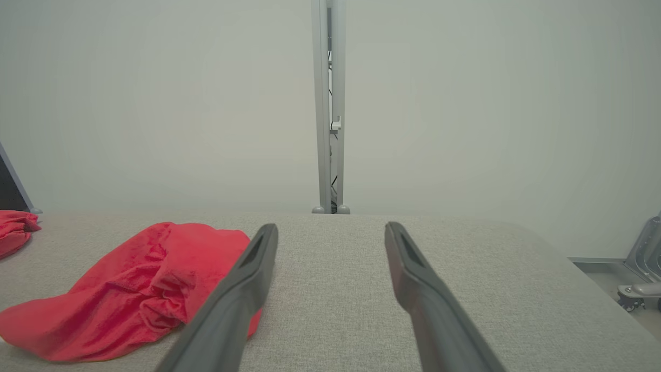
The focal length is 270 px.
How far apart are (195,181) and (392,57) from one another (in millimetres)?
640

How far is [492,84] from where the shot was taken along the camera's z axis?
2.191 feet

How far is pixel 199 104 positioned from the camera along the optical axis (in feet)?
2.35

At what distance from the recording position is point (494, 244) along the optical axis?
41.0 cm

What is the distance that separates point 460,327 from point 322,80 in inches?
27.52

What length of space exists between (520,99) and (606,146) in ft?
0.92

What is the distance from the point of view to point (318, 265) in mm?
345

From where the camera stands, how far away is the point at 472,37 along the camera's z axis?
2.089ft

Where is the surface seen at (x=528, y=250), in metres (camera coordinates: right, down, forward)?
(0.303, 0.098, 0.399)

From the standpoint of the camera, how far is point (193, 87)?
0.70 meters

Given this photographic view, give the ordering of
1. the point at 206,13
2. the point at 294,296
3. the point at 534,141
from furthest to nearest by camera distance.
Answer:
the point at 534,141 → the point at 206,13 → the point at 294,296

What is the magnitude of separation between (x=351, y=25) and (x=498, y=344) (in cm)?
67.4

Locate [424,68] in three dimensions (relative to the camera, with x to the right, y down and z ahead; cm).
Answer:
(22.6, -28.2, 66.9)

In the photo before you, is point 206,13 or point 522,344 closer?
point 522,344

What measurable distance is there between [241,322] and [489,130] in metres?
0.80

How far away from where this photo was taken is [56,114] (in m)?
0.73

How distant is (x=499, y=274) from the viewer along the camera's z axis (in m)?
0.34

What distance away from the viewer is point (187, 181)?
2.609 feet

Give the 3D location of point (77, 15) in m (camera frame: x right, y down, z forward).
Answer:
(-0.620, -0.418, 0.643)

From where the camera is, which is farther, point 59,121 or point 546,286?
point 59,121

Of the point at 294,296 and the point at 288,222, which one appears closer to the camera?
the point at 294,296

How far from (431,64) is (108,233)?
75.5 centimetres

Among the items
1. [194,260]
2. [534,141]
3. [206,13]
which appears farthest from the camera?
[534,141]
